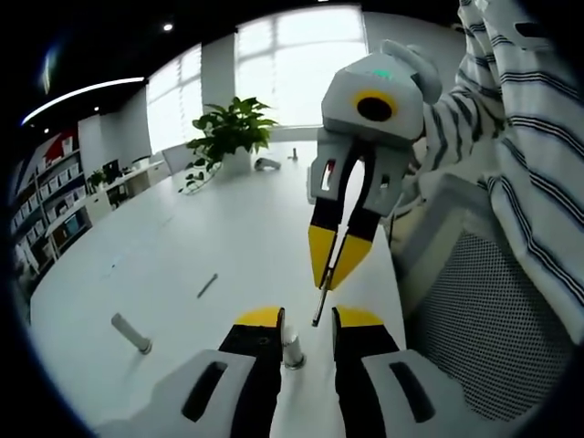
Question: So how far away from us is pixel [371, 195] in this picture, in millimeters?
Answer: Pixel [371, 195] sits about 141 mm away.

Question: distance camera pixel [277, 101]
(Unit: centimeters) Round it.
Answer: That's 211 cm.

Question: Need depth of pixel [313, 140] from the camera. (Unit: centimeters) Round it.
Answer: Maybe 225 cm.

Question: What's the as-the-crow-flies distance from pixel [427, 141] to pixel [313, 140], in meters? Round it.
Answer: Around 2.29 m, point to point.

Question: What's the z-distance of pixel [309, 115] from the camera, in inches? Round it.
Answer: Looks like 84 in.

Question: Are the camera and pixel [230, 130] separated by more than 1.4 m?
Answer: no

